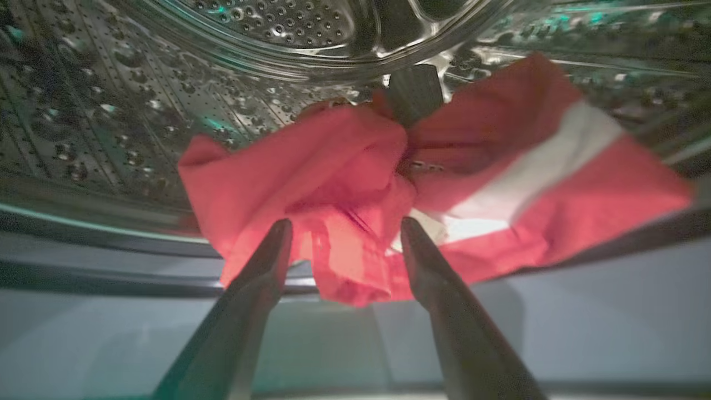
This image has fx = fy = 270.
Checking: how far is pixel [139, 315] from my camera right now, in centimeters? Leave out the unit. 15.2
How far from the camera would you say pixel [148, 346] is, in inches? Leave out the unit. 5.7
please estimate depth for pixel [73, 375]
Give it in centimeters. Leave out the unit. 12.5
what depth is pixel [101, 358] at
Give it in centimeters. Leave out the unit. 13.4
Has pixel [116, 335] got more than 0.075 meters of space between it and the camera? yes
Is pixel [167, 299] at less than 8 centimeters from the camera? no
